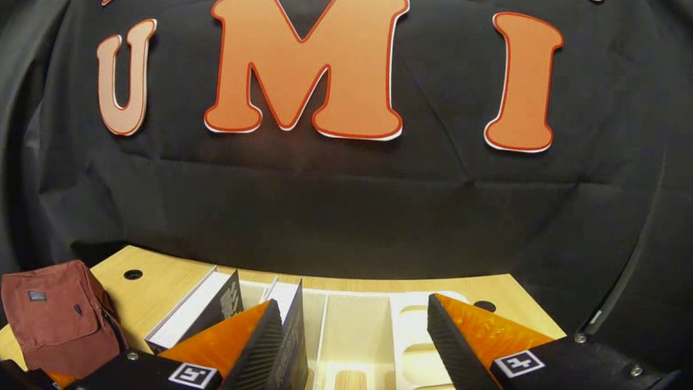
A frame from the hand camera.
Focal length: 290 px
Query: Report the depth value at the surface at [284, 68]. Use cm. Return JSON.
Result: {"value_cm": 43.4}
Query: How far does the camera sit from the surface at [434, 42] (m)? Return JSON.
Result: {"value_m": 0.402}
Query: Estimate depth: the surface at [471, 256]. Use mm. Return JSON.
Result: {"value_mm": 614}
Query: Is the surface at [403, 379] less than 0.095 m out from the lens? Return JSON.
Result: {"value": false}
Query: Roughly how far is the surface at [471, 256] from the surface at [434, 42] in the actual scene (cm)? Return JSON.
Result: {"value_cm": 51.7}
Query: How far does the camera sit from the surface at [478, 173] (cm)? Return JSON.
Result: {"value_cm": 49.7}
